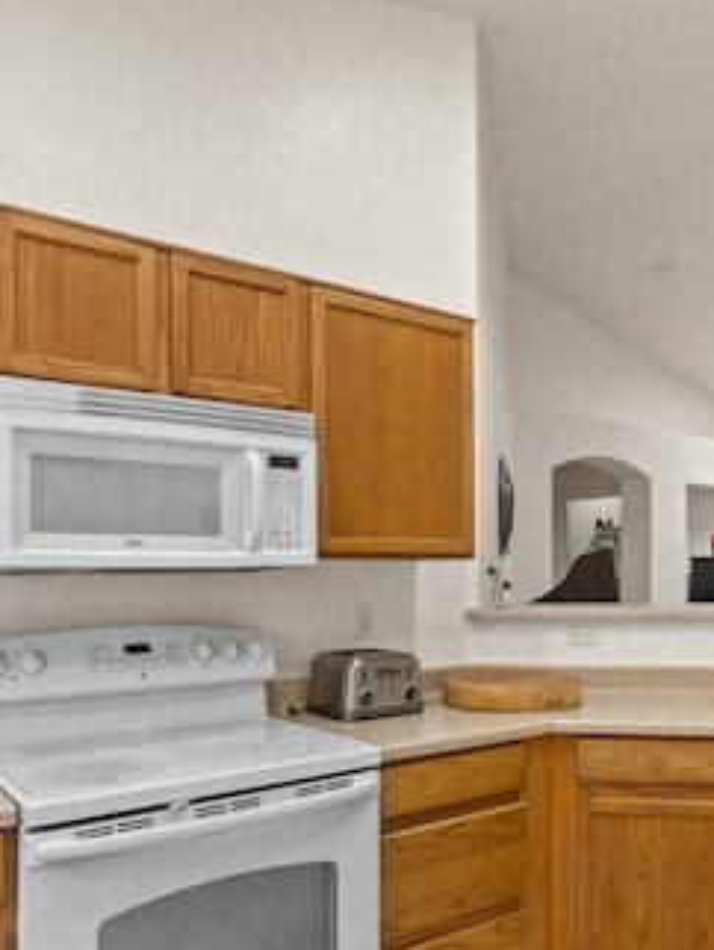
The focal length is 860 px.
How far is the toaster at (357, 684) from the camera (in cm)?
242.6
